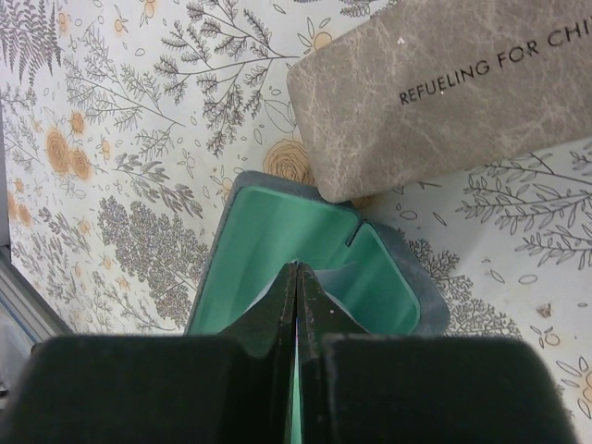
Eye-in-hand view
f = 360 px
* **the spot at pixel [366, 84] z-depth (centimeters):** 14.3
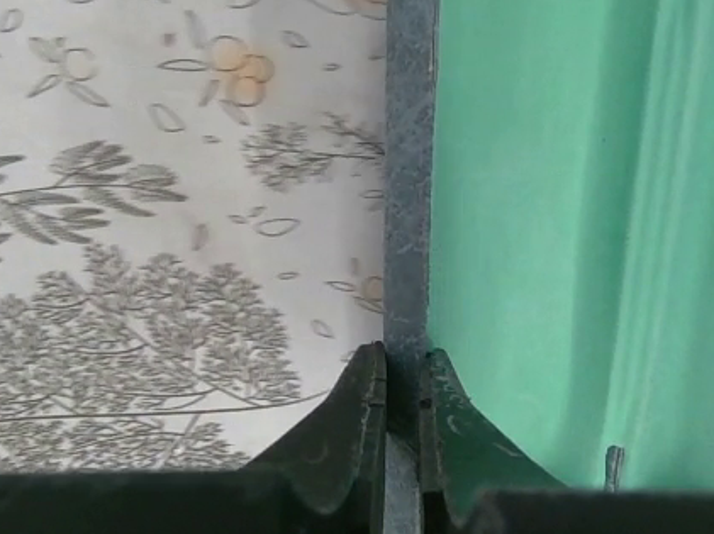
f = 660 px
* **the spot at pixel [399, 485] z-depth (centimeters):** 13.6
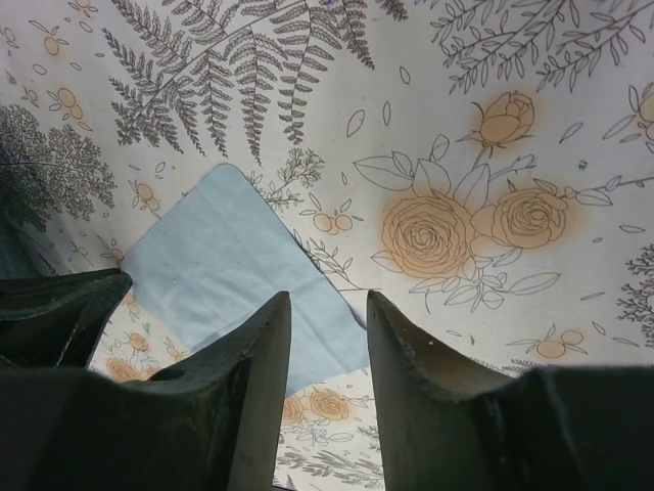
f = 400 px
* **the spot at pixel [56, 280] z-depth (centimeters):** 21.9
